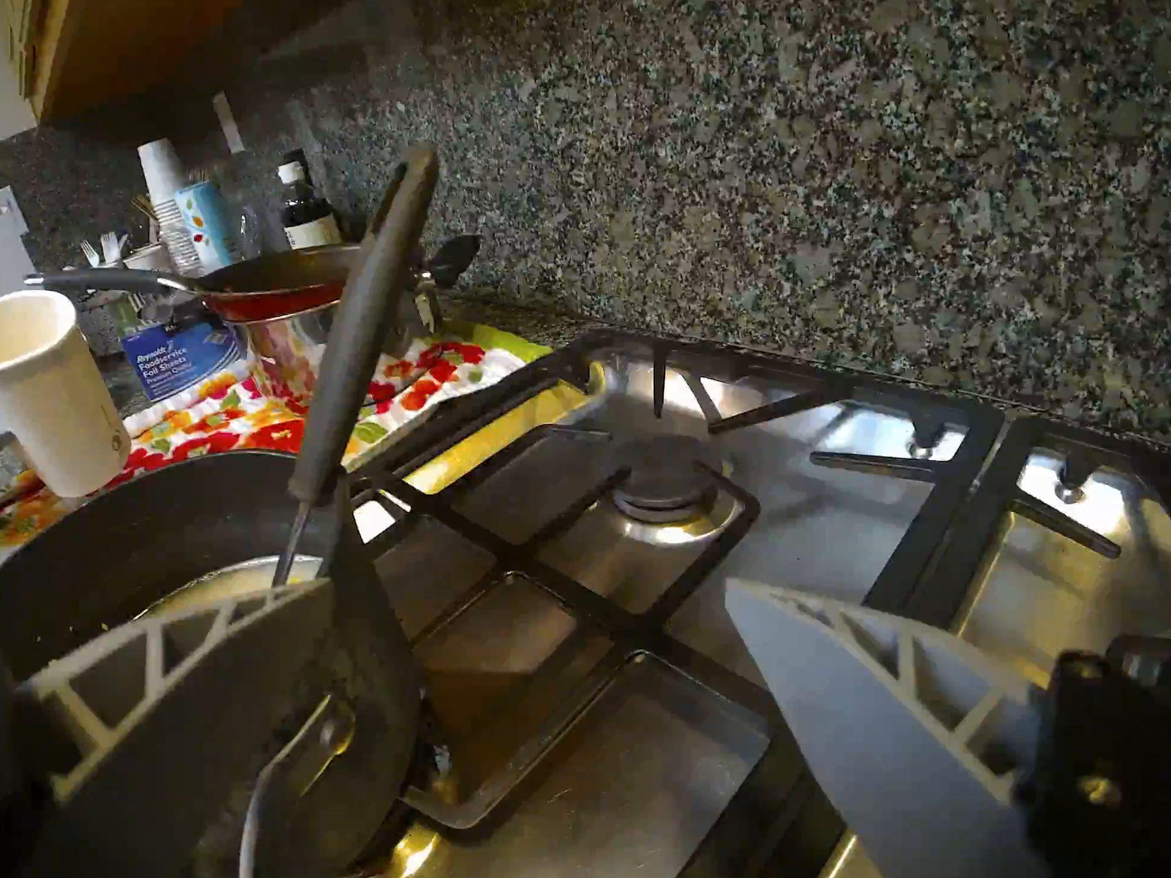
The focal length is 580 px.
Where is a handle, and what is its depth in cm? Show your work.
Position in the image: (371, 291)
Opposite edges: (299, 500), (423, 148)
Size in pixels = √((423 − 299)² + (500 − 148)²) = 373 px
Physical size ≈ 12.1 cm
Depth = focal length × physical size / size in pixels = 580 × 12.1 / 373 = 18.8 cm
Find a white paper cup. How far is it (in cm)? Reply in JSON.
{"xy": [63, 389], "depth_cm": 27.4}
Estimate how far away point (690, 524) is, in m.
0.307
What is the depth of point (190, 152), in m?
1.234
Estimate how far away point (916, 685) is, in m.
0.070
